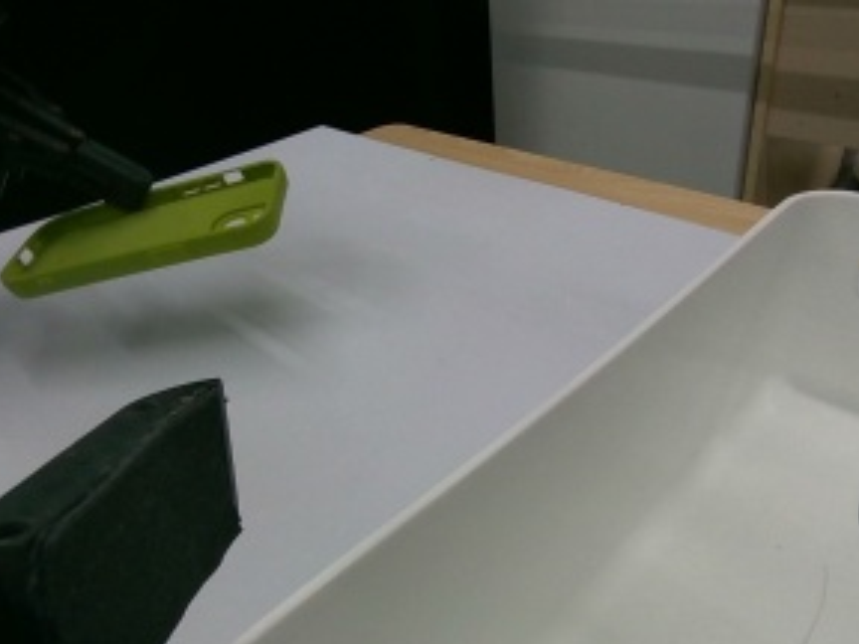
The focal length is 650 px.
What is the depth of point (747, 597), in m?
0.22
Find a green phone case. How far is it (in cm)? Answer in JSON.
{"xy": [210, 216], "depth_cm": 35.2}
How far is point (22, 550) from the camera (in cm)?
5.5
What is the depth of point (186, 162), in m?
1.16
